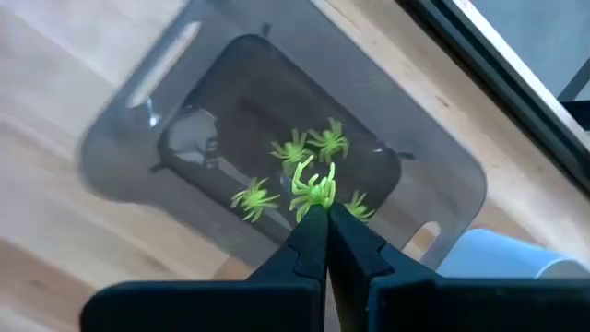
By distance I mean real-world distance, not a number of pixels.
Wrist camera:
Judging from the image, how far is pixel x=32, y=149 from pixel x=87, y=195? 1.8 inches
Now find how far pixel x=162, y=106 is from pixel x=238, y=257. 5.1 inches
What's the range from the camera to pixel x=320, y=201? 4.1 inches
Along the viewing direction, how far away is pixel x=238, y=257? 9.6 inches
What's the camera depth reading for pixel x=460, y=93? 10.0 inches
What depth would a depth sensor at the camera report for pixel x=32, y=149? 8.1 inches
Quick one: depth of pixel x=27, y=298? 8.6 inches
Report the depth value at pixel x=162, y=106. 8.5 inches
